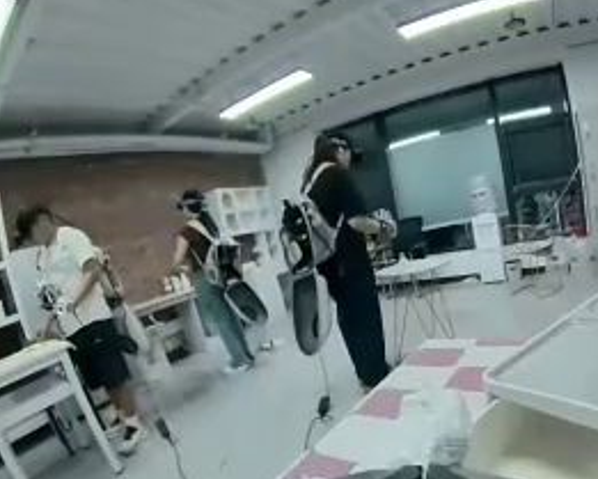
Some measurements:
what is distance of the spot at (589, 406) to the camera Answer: 13.3cm
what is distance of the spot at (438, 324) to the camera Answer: 281.9cm
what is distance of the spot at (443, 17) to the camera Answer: 248.5cm
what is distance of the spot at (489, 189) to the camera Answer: 374.0cm
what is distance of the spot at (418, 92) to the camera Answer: 434.1cm
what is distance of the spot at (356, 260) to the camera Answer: 186.3cm
